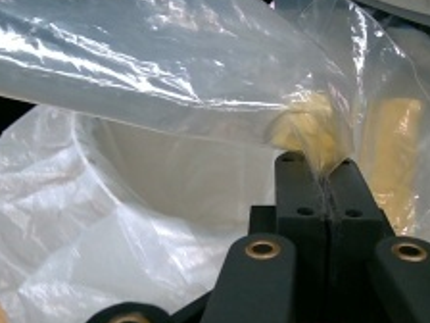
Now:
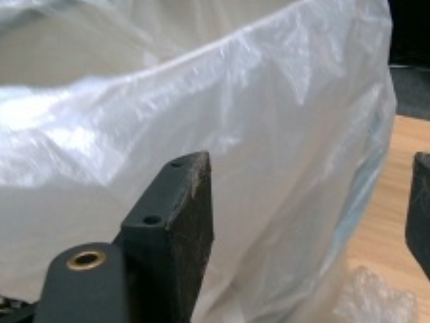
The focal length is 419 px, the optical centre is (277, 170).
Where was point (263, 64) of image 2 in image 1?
hidden
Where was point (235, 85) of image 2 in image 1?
hidden
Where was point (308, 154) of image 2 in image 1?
hidden
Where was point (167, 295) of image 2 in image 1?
on the gripper
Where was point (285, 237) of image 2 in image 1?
out of view
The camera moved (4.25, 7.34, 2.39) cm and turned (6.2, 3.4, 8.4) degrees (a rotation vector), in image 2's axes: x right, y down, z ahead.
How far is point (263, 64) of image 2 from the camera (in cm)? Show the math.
Match in image 1: hidden, so can't triangulate
Depth by eye ≈ 14.8 cm
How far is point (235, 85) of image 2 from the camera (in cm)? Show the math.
Match in image 1: hidden, so can't triangulate
Depth by eye ≈ 14.1 cm
